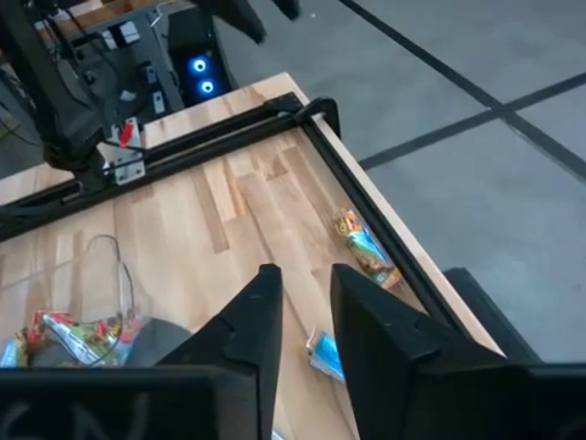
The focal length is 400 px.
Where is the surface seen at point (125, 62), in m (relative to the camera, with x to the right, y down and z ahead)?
(-0.998, -0.932, 2.300)

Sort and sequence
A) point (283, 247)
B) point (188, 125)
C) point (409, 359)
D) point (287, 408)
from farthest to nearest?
1. point (188, 125)
2. point (283, 247)
3. point (287, 408)
4. point (409, 359)

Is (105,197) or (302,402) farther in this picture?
(105,197)

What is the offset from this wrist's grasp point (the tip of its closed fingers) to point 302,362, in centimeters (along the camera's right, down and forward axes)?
(0.4, 13.9, 32.9)

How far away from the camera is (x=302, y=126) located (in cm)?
69.7

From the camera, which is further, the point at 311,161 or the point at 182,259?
the point at 311,161

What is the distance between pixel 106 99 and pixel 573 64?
2458 mm

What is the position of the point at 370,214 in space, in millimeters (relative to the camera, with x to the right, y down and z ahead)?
(103, -8, 540)

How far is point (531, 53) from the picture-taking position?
2.160 metres

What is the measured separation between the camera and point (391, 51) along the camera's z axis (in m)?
2.422

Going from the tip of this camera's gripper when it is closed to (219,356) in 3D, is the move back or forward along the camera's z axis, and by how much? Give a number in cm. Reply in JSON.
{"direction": "back", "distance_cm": 5.0}

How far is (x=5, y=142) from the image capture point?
8.243ft

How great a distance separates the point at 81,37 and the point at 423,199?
56.94 inches

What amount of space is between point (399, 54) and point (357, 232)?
2196 mm

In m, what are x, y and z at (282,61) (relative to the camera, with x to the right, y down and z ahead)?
(-0.070, -1.027, 2.569)

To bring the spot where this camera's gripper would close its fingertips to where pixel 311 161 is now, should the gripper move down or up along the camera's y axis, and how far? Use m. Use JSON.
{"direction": "up", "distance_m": 0.110}

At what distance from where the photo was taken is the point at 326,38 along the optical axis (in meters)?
2.672

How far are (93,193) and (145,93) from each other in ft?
5.009

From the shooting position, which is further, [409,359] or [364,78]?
[364,78]

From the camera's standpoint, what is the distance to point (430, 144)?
1.842 metres

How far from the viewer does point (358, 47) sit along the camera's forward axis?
2.524 metres

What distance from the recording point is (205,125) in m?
0.752

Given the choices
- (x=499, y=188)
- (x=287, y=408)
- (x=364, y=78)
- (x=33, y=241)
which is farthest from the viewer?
(x=364, y=78)

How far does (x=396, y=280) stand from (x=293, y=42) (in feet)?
8.527

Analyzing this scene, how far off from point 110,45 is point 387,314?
294.5 cm

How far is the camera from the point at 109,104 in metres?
2.116

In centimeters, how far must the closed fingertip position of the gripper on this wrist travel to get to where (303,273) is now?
40.4
